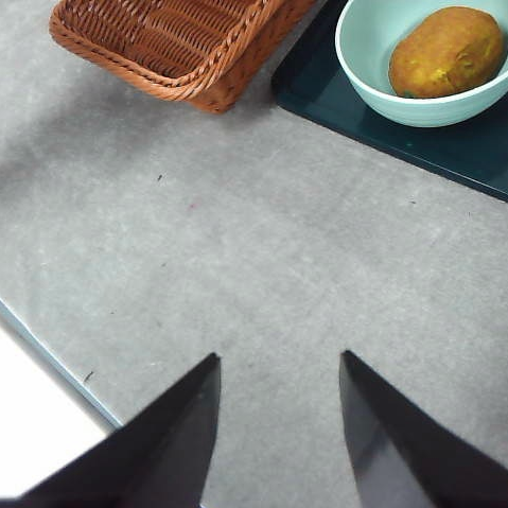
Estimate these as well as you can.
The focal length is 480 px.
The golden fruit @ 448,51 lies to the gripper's right.
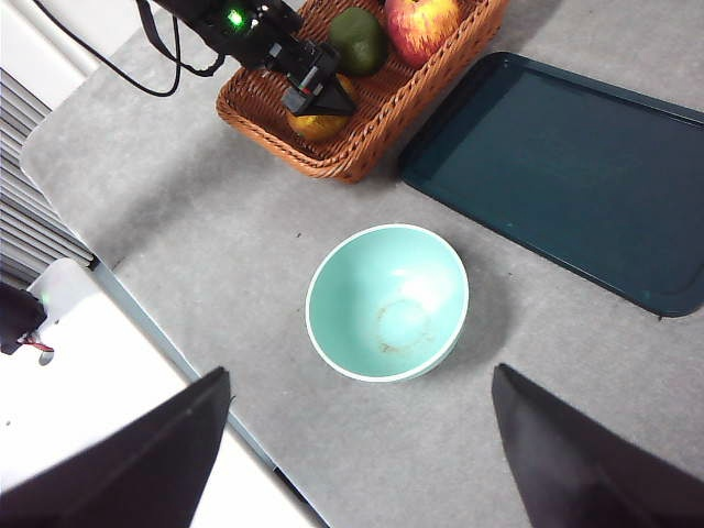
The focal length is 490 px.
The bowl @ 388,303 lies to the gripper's right.
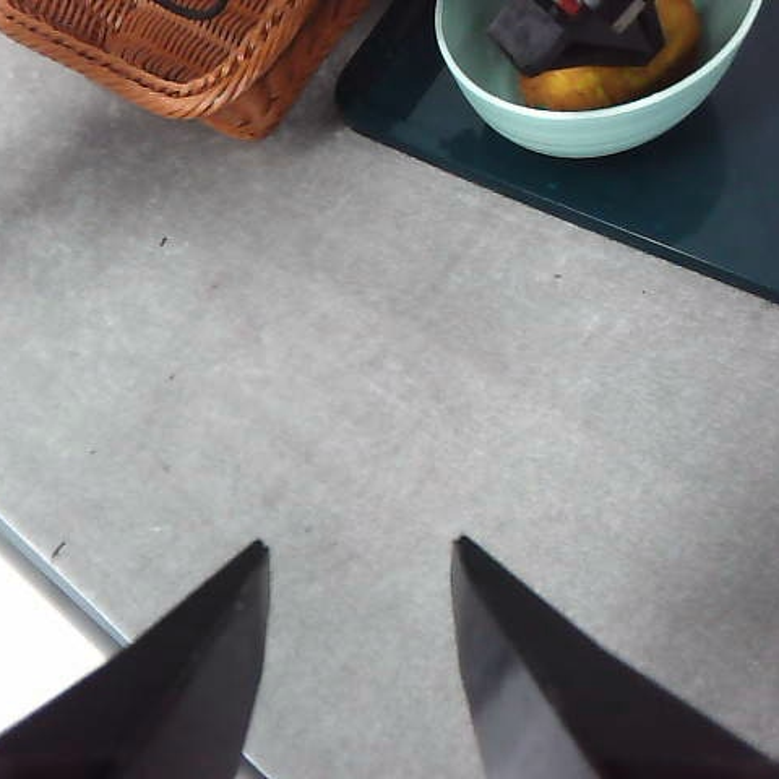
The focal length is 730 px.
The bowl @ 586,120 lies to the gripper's right.
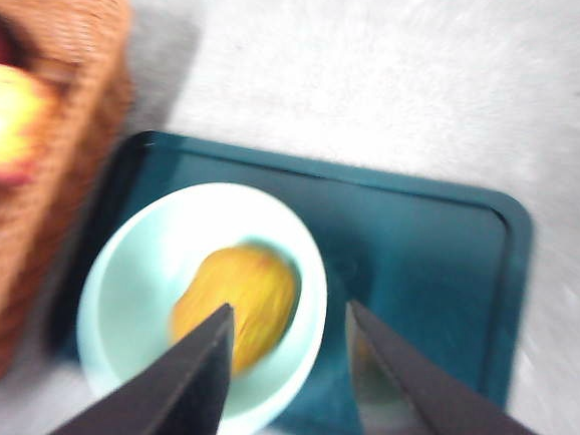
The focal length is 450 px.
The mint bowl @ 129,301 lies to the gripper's left.
